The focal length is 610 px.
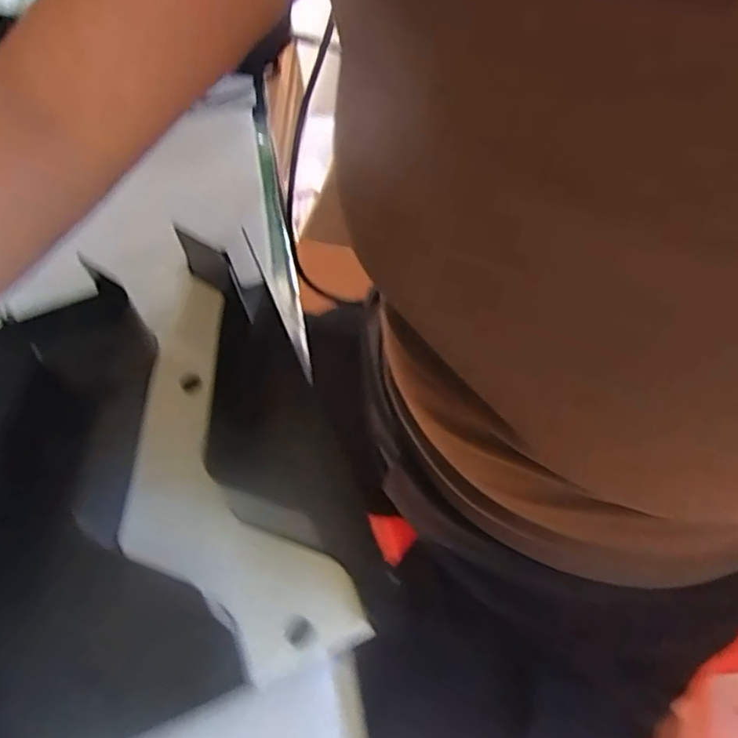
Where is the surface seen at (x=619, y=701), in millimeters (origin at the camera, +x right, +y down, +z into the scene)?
(147, 193, 367)

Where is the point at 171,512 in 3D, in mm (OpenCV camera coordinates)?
(-96, 69, 307)

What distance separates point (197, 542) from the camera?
29.7 centimetres

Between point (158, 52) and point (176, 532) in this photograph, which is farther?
point (176, 532)

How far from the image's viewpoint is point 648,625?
14.23 inches

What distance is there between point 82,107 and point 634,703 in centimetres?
43.7

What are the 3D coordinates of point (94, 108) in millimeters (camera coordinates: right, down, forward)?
(-126, -121, 278)

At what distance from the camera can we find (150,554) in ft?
0.97

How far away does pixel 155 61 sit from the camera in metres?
0.27

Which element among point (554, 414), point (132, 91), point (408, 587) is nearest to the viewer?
point (554, 414)

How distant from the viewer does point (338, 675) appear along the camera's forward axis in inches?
10.47

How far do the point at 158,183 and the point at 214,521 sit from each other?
0.767 ft

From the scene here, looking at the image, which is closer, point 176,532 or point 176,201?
point 176,532

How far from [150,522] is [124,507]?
0.02 metres

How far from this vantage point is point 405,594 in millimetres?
372

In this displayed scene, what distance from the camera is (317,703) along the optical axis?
26.3cm

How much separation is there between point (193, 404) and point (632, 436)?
227 millimetres

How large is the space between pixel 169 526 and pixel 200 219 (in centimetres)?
20.8

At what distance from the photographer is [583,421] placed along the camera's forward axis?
0.786 ft

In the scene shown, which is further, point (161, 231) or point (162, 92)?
point (161, 231)

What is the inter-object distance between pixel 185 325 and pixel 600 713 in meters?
0.33

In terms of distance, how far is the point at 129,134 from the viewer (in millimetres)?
288

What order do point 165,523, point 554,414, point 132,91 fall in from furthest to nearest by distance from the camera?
point 165,523 → point 132,91 → point 554,414
